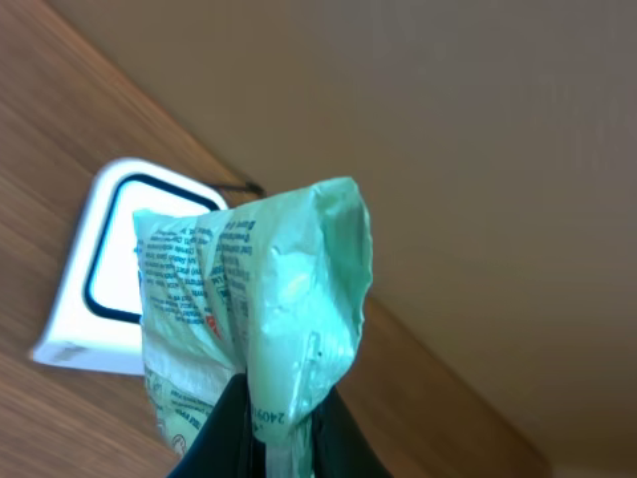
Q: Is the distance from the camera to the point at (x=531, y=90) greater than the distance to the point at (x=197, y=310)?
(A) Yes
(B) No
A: A
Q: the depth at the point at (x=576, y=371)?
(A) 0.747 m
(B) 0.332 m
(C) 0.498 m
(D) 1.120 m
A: C
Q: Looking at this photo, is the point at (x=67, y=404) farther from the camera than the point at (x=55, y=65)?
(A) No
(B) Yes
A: A
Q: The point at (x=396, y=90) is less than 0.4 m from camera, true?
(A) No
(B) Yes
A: B
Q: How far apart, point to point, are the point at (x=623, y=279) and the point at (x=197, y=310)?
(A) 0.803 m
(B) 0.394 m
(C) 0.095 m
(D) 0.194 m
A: B
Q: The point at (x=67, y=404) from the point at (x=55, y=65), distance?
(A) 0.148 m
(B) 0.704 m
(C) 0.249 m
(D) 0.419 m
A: C
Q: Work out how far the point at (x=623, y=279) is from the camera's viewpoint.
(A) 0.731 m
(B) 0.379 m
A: B
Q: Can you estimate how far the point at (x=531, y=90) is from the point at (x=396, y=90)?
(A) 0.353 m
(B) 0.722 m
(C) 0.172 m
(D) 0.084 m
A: D
